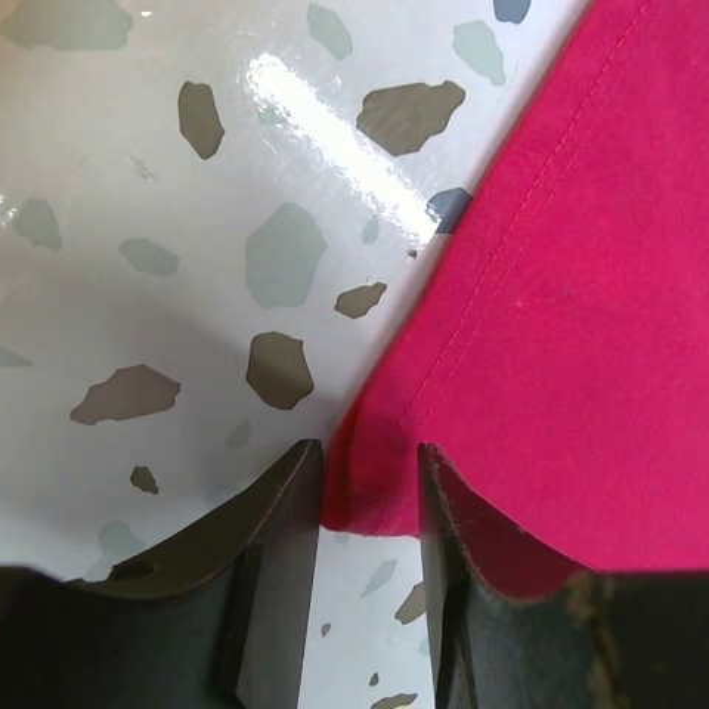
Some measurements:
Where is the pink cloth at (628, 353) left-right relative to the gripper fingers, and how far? Right: 0.082 m.
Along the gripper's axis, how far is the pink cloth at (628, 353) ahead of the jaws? 0.043 m.
